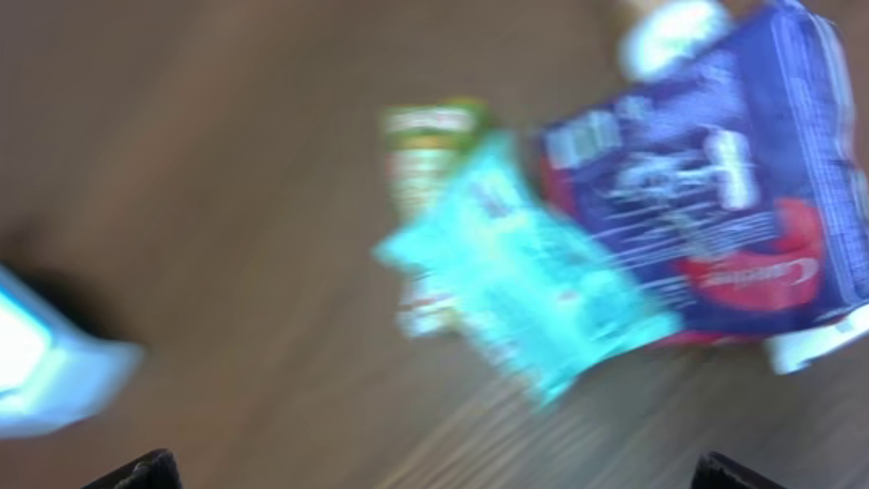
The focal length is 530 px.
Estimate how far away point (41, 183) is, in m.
0.46
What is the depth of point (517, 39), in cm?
34.4
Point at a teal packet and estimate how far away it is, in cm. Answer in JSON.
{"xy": [557, 310], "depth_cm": 25.2}
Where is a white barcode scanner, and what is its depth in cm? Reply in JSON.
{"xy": [21, 374], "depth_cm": 39.1}
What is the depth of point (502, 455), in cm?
33.0
